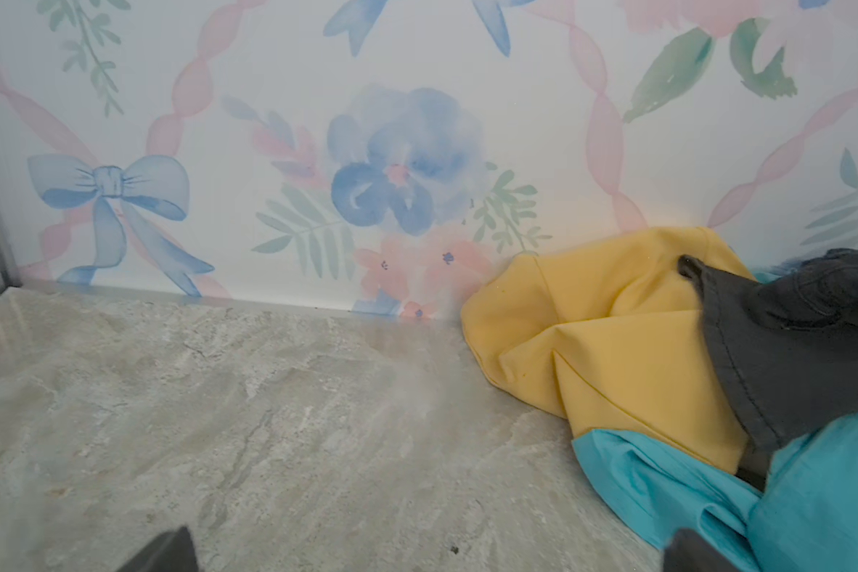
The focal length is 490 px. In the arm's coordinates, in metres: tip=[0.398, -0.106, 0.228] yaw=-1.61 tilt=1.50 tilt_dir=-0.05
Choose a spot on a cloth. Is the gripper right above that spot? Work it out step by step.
Cloth: at (581, 329)
Going straight down, the gripper lands: below the image
Offset right in the image ≈ 0.151 m
Offset up in the image ≈ 0.263 m
Image right, in the arm's axes = (cos(yaw), sin(yaw)) = (cos(-1.61), sin(-1.61)) = (-0.039, -0.999)
Image up, in the arm's axes = (-sin(yaw), cos(yaw)) = (0.999, -0.039)
Move = offset right × image right + offset up × image up = 0.151 × (-0.039, -0.999) + 0.263 × (0.999, -0.039) = (0.257, -0.161) m
Goal = tip + move = (0.398, -0.106) + (0.257, -0.161) = (0.655, -0.267) m
Length of the move = √(0.257² + (-0.161)²) = 0.303 m
Lined up (within 0.02 m)? 0.303 ≥ 0.02, so no
